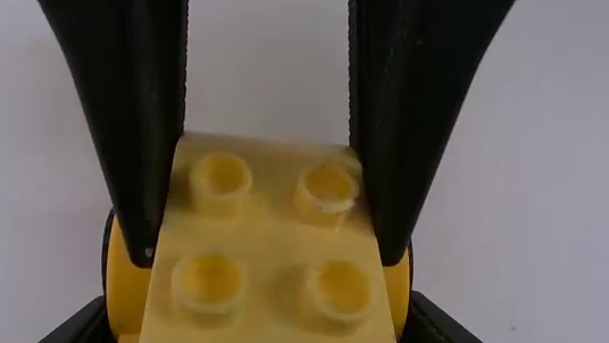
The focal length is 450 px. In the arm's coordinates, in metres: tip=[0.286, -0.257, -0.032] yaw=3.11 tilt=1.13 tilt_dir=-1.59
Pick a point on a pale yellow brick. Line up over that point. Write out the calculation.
Pale yellow brick: pixel (266, 336)
Where the gripper would land: (257, 320)
Offset right in the picture ≈ 0.001 m
Offset up in the picture ≈ -0.013 m
Picture right, in the arm's axes = (cos(yaw), sin(yaw)) = (cos(3.11), sin(3.11)) = (-1.000, 0.032)
Picture up, in the arm's axes = (-sin(yaw), cos(yaw)) = (-0.032, -1.000)
Move = offset right × picture right + offset up × picture up = 0.001 × (-1.000, 0.032) + (-0.013) × (-0.032, -1.000) = (-0.001, 0.013) m
New position = tip + move = (0.286, -0.257) + (-0.001, 0.013) = (0.285, -0.244) m
Distance to move = √((-0.001)² + 0.013²) = 0.013 m
Lined up before moving (within 0.02 m)? 0.013 < 0.02, so yes
